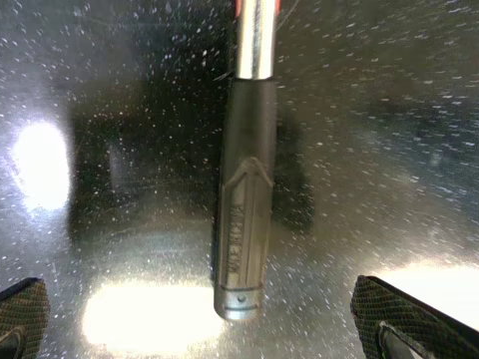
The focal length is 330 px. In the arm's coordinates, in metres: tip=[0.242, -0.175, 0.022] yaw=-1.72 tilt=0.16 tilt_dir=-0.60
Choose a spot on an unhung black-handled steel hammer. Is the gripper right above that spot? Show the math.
Unhung black-handled steel hammer: at (243, 199)
Spot straight below the gripper: (199, 255)
Error right in the image ≈ 0.011 m
Error up in the image ≈ 0.025 m
Image right, in the arm's axes = (cos(yaw), sin(yaw)) = (cos(-1.72), sin(-1.72)) = (-0.149, -0.989)
Image up, in the arm's axes = (-sin(yaw), cos(yaw)) = (0.989, -0.149)
Move = error right × image right + error up × image up = 0.011 × (-0.149, -0.989) + 0.025 × (0.989, -0.149) = (0.023, -0.015) m
Target = tip + move = (0.242, -0.175) + (0.023, -0.015) = (0.265, -0.190) m
Length of the move = √(0.023² + (-0.015)²) = 0.027 m
Lined up (within 0.02 m)? 0.027 ≥ 0.02, so no
